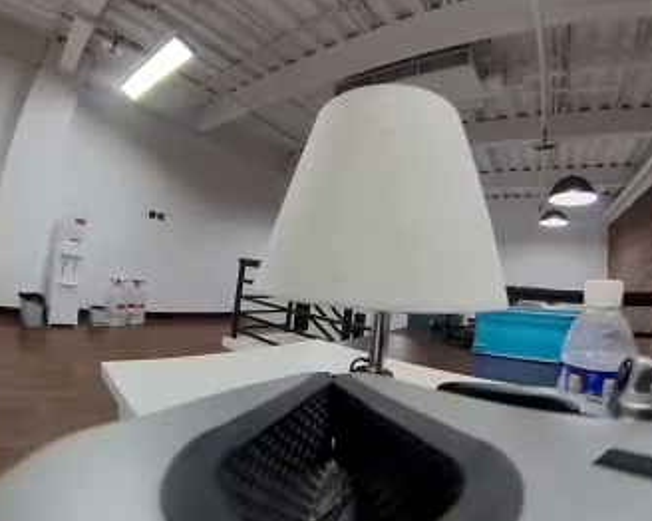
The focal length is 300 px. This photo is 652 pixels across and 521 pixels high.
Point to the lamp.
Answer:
(384, 205)

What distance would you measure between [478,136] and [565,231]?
260.9cm

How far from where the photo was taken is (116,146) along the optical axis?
9.054ft

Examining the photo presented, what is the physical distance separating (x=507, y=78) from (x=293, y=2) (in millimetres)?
1862

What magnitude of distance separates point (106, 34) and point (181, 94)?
131.1cm

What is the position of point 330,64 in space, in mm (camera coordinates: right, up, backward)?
(46, 1652, -2201)

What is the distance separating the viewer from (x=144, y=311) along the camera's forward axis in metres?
3.095

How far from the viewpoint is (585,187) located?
2184 mm

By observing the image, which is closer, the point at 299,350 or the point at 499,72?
the point at 299,350

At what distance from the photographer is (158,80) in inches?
77.23

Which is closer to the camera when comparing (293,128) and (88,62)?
(88,62)

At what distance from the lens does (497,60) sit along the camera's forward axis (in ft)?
6.640

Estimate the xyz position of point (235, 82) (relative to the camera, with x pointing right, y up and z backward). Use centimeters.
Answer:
(-100.7, 195.6, -286.5)

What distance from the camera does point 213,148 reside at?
3742 mm

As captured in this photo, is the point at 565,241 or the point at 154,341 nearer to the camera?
the point at 154,341

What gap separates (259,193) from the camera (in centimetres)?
447.2

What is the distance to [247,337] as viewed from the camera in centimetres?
291.7

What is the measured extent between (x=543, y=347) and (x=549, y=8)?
1.947 m
